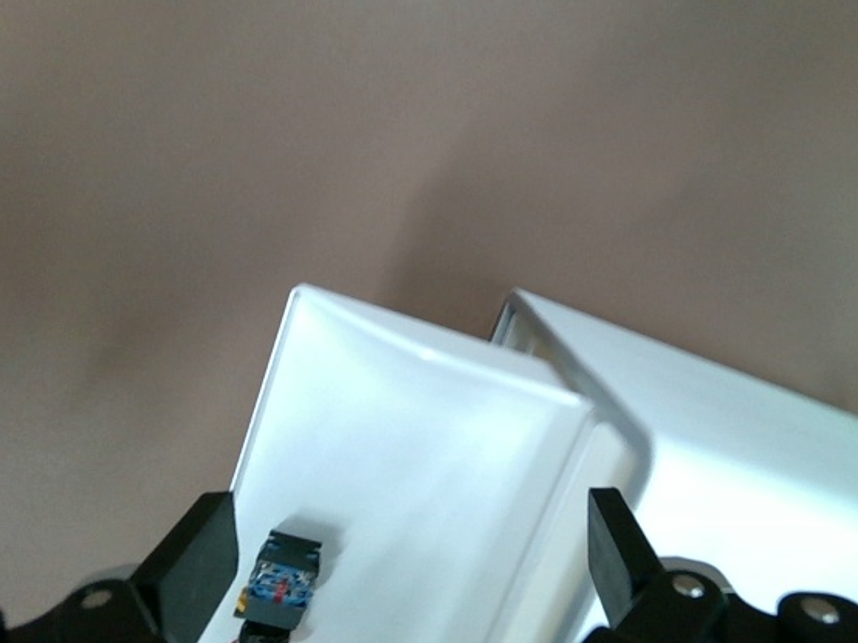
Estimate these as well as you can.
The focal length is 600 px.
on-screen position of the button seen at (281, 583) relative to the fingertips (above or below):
below
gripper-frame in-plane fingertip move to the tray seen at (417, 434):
0.7 cm left and 5.1 cm down
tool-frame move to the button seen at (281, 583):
8.3 cm left, 12.8 cm down and 15.7 cm forward
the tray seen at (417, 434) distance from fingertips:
19.0 cm
